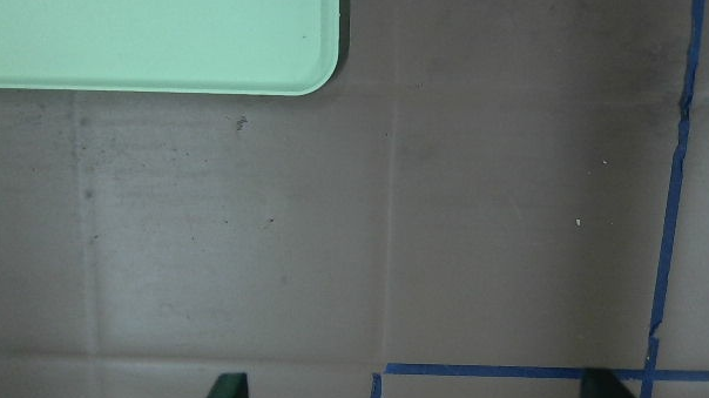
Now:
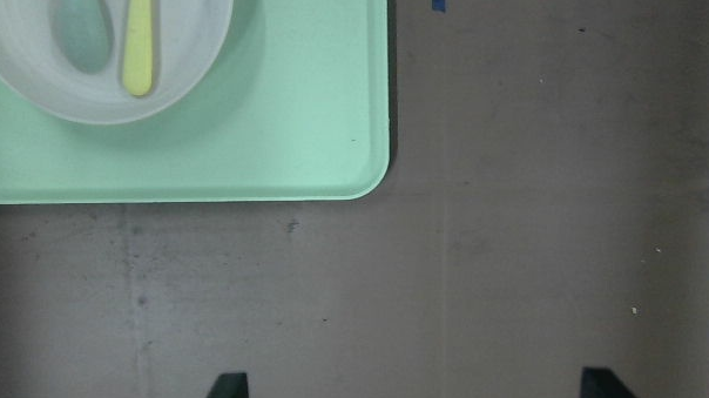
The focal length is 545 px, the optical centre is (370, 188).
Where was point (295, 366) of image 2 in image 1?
[241, 266]
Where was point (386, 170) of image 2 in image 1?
[336, 67]
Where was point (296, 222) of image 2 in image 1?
[245, 119]
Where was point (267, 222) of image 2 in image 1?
[215, 118]
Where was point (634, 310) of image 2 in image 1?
[578, 222]
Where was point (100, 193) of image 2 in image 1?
[47, 80]
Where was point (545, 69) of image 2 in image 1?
out of view
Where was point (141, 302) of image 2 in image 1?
[88, 195]
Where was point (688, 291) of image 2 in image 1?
[632, 206]
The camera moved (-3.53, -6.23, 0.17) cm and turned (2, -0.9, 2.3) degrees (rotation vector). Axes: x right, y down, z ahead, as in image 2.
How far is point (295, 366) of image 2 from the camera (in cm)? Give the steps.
Same point in image 1: (241, 266)
Lens distortion: small
Without the rotation = (241, 266) rotated by (-2, 0.9, -2.3) degrees = (253, 290)
Parallax in y = 290 - 366 = -76 px
Pixels from centre = 290 - 188 = 102 px
Depth = (focal length * move down - pixels from centre * move ahead) / parallax = (545 * (-6.23) - 102 * 0.17) / (-76) = (-3395.35 - 17.34) / (-76) = -3412.69 / (-76) = 44.9 cm
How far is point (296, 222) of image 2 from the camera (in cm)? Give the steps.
Same point in image 1: (245, 119)
Lens distortion: small
Without the rotation = (245, 119) rotated by (-2, 0.9, -2.3) degrees = (252, 143)
Parallax in y = 143 - 222 = -79 px
Pixels from centre = 143 - 188 = -45 px
Depth = (focal length * move down - pixels from centre * move ahead) / parallax = (545 * (-6.23) - (-45) * 0.17) / (-79) = (-3395.35 - (-7.65)) / (-79) = -3387.7 / (-79) = 42.9 cm
